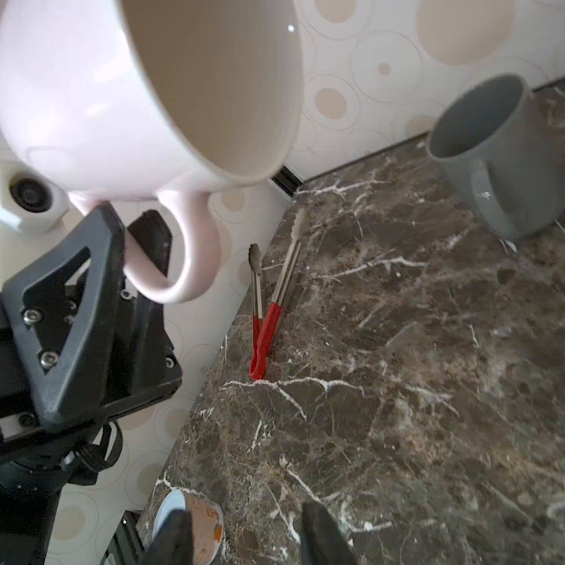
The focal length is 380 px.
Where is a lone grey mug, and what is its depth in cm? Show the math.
Pixel: (506, 158)
Edge pixels: (462, 94), (542, 228)
Apparent span = √((542 - 462)² + (228 - 94)²) = 156 px
Actual span ≈ 13.4 cm
Distance = focal length · actual span / apparent span = 380 · 13.4 / 156 = 32.6 cm
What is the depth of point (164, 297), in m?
0.126
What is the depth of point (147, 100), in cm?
8.7
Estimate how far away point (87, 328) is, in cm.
14.4
